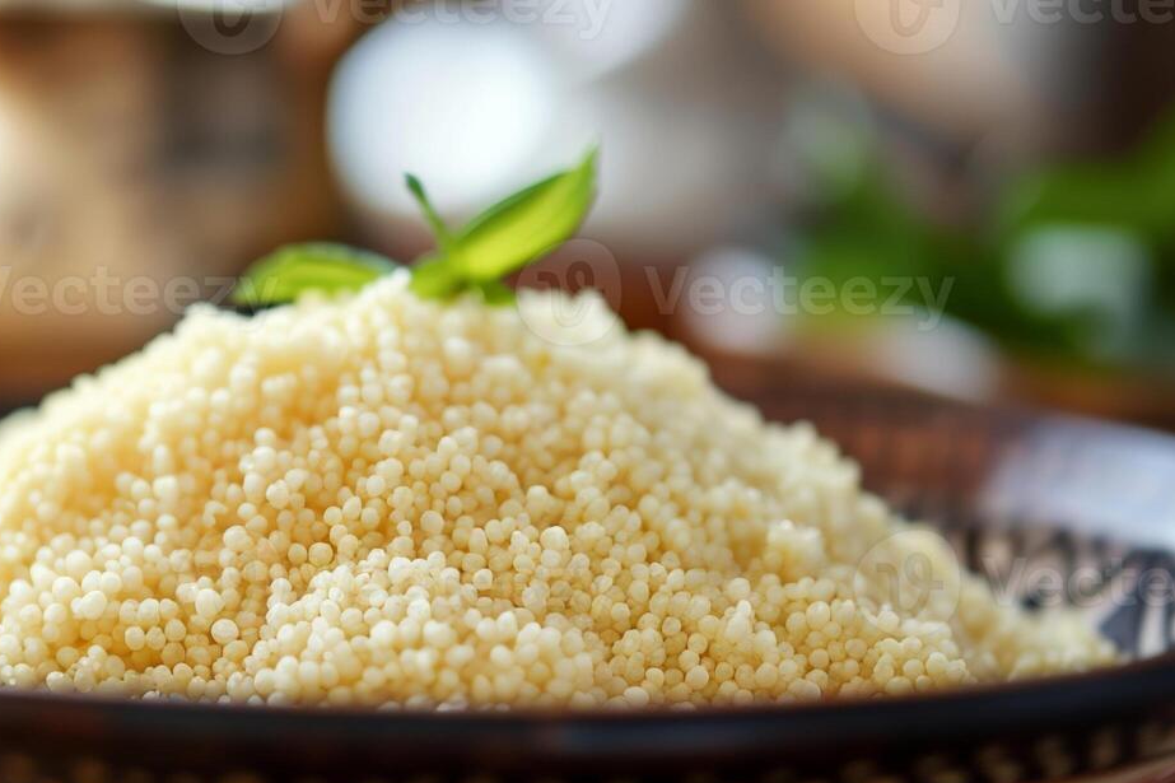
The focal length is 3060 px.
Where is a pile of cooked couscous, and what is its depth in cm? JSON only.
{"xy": [392, 531], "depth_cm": 30.0}
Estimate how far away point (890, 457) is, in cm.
37.7
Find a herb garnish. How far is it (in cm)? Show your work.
Pixel: (452, 250)
Opposite edges: (233, 294), (595, 196)
Span in pixels = sqrt((595 - 233)^2 + (294 - 196)^2) = 375 px
True span: about 4.0 cm
Distance = focal length * true span / span in pixels = 3060 * 4.0 / 375 = 32.6 cm
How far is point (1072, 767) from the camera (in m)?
0.27
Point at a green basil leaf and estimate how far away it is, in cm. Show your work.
Pixel: (309, 273)
Opposite edges: (236, 285), (394, 261)
Span in pixels = sqrt((394 - 236)^2 + (285 - 261)^2) = 160 px
True span: about 1.8 cm
Distance = focal length * true span / span in pixels = 3060 * 1.8 / 160 = 34.4 cm
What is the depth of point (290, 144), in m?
0.64
